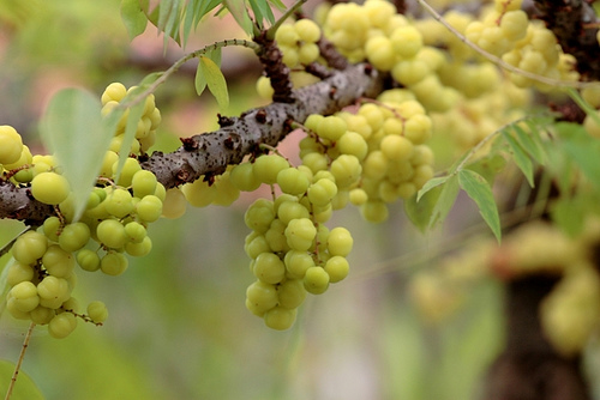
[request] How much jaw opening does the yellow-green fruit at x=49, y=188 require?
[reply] Somewhere near 20mm.
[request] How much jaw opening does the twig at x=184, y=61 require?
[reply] Somewhere near 3mm.
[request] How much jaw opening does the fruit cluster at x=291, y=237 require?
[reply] Somewhere near 67mm.
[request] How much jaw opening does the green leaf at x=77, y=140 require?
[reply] Somewhere near 33mm.
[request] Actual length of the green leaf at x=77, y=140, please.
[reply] around 63mm
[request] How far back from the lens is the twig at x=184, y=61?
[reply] About 633mm from the camera.
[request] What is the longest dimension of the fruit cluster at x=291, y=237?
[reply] That's around 106mm.
